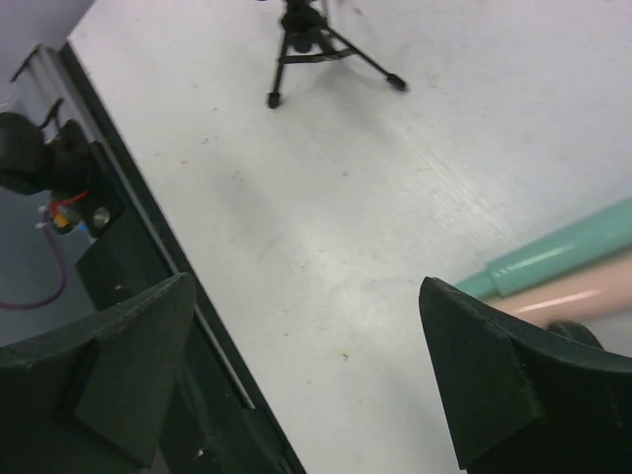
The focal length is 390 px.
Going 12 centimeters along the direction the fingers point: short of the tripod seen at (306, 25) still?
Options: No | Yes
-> Yes
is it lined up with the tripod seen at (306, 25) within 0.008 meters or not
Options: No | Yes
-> No
